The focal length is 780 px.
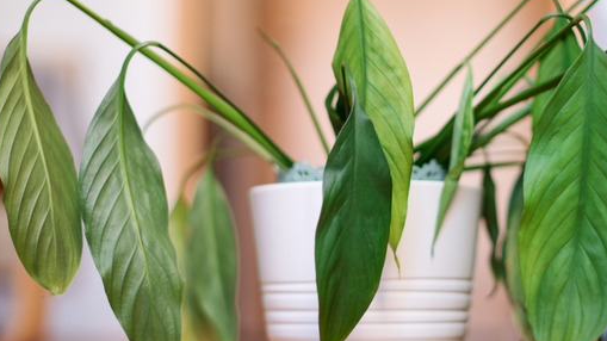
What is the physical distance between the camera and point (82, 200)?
566 millimetres

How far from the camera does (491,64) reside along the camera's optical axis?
3.15 meters

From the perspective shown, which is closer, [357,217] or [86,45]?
[357,217]

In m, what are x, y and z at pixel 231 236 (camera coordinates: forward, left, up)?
(0.77, 0.07, -0.07)

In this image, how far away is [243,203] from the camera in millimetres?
2887

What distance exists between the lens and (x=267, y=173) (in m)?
3.16

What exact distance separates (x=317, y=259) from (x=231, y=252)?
286 mm

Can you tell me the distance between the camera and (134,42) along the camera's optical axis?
631 mm

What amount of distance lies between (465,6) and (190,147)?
1.52 metres

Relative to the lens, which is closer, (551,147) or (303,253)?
(551,147)

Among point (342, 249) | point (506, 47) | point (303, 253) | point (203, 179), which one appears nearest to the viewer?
point (342, 249)

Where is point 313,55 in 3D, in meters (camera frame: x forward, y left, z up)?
(3.30, -0.04, 0.49)

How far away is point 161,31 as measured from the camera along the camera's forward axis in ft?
7.87

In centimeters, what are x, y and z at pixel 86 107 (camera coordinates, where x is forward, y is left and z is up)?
(236, 64, 19)

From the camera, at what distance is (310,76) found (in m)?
3.31

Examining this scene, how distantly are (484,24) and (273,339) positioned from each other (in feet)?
9.34

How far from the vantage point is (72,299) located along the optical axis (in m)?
2.32

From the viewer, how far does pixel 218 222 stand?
768 millimetres

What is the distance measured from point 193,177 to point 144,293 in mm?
1840

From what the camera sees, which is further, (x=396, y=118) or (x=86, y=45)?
(x=86, y=45)

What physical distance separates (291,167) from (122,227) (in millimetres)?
177

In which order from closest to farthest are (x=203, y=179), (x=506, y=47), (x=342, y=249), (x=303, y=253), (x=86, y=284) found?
(x=342, y=249)
(x=303, y=253)
(x=203, y=179)
(x=86, y=284)
(x=506, y=47)

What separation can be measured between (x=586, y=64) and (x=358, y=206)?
177 mm
